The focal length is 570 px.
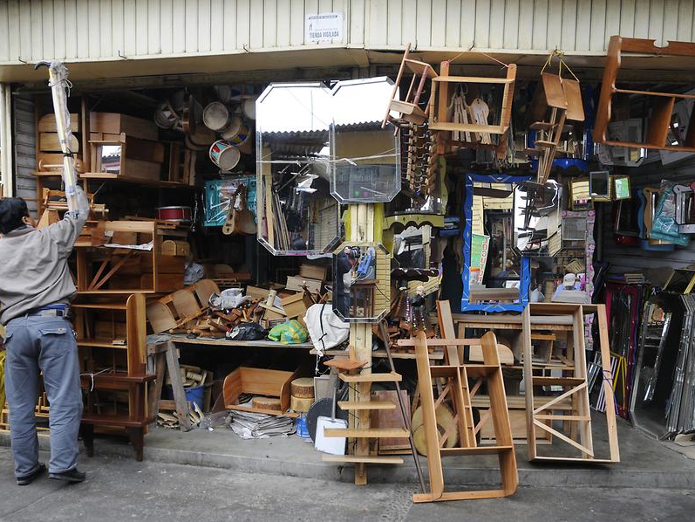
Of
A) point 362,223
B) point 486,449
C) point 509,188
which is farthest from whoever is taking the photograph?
point 509,188

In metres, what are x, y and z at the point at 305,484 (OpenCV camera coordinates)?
(-0.37, 1.98, 5.10)

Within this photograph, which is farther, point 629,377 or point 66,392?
point 629,377

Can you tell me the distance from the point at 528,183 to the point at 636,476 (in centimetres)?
315

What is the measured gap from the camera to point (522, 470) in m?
5.04

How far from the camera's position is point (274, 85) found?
5.41 metres

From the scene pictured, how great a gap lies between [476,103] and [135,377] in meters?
4.15

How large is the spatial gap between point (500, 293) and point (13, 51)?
223 inches

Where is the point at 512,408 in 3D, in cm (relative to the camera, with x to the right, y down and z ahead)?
(167, 149, 576)

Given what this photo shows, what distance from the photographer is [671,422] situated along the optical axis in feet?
18.9

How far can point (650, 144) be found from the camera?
197 inches

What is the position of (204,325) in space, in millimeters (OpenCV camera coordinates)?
(-1624, 728, 6555)

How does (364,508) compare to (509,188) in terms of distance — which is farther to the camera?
(509,188)

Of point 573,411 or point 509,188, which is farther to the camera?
point 509,188

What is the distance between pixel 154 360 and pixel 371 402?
2708 millimetres

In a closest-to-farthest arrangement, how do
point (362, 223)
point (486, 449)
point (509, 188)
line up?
point (486, 449) < point (362, 223) < point (509, 188)

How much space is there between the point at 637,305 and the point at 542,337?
157cm

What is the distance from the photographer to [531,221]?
643 centimetres

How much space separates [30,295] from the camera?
16.1ft

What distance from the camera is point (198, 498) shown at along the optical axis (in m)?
4.79

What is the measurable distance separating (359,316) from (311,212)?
118cm

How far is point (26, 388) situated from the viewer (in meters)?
5.00

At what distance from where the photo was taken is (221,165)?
22.6 feet
